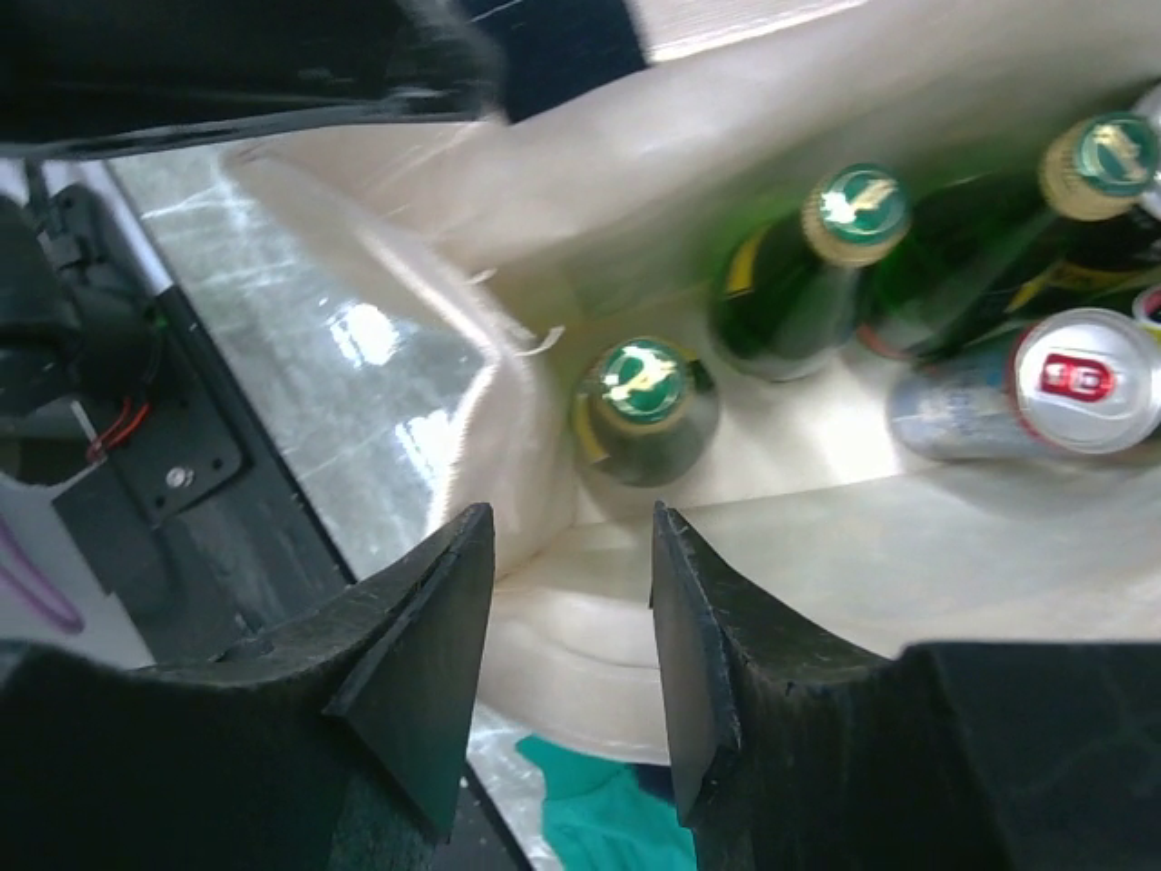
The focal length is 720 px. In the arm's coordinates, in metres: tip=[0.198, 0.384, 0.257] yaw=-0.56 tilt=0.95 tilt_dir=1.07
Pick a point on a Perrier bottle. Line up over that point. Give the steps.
Perrier bottle: pixel (784, 309)
Going straight down, the gripper lands at: (626, 498)
Gap right in the picture ~ 0.066 m
Gap up in the picture ~ 0.073 m
Picture right, in the arm's axes = (cos(yaw), sin(yaw)) = (cos(-0.56), sin(-0.56)) = (0.847, -0.531)
Picture up, in the arm's axes = (-sin(yaw), cos(yaw)) = (0.531, 0.847)
Move = gap right * picture right + gap up * picture up = 0.066 * (0.847, -0.531) + 0.073 * (0.531, 0.847) = (0.095, 0.027) m
Target = tip + move = (0.198, 0.384) + (0.095, 0.027) = (0.293, 0.411) m
Length of the move = sqrt(0.095**2 + 0.027**2) = 0.099 m
Lined up to begin with (within 0.02 m)? 0.099 >= 0.02, so no
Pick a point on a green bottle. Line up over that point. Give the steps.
Green bottle: pixel (989, 236)
Going straight down, the gripper lands at: (626, 498)
Gap right in the picture ~ 0.137 m
Gap up in the picture ~ 0.095 m
Picture right, in the arm's axes = (cos(yaw), sin(yaw)) = (cos(-0.56), sin(-0.56)) = (0.847, -0.531)
Picture up, in the arm's axes = (-sin(yaw), cos(yaw)) = (0.531, 0.847)
Move = gap right * picture right + gap up * picture up = 0.137 * (0.847, -0.531) + 0.095 * (0.531, 0.847) = (0.166, 0.008) m
Target = tip + move = (0.198, 0.384) + (0.166, 0.008) = (0.364, 0.392) m
Length of the move = sqrt(0.166**2 + 0.008**2) = 0.166 m
Lined up to begin with (within 0.02 m)? 0.166 >= 0.02, so no
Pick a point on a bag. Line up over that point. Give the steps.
Bag: pixel (586, 218)
Going straight down, the gripper lands at: (626, 498)
Gap right in the picture ~ -0.002 m
Gap up in the picture ~ 0.086 m
Picture right, in the arm's axes = (cos(yaw), sin(yaw)) = (cos(-0.56), sin(-0.56)) = (0.847, -0.531)
Picture up, in the arm's axes = (-sin(yaw), cos(yaw)) = (0.531, 0.847)
Move = gap right * picture right + gap up * picture up = -0.002 * (0.847, -0.531) + 0.086 * (0.531, 0.847) = (0.044, 0.074) m
Target = tip + move = (0.198, 0.384) + (0.044, 0.074) = (0.242, 0.458) m
Length of the move = sqrt(0.044**2 + 0.074**2) = 0.086 m
Lined up to begin with (within 0.02 m)? 0.086 >= 0.02, so no
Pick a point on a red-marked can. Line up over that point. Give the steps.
Red-marked can: pixel (1071, 385)
Going straight down, the gripper lands at: (626, 498)
Gap right in the picture ~ 0.163 m
Gap up in the picture ~ 0.042 m
Picture right, in the arm's axes = (cos(yaw), sin(yaw)) = (cos(-0.56), sin(-0.56)) = (0.847, -0.531)
Picture up, in the arm's axes = (-sin(yaw), cos(yaw)) = (0.531, 0.847)
Move = gap right * picture right + gap up * picture up = 0.163 * (0.847, -0.531) + 0.042 * (0.531, 0.847) = (0.160, -0.051) m
Target = tip + move = (0.198, 0.384) + (0.160, -0.051) = (0.358, 0.333) m
Length of the move = sqrt(0.160**2 + (-0.051)**2) = 0.168 m
Lined up to begin with (within 0.02 m)? 0.168 >= 0.02, so no
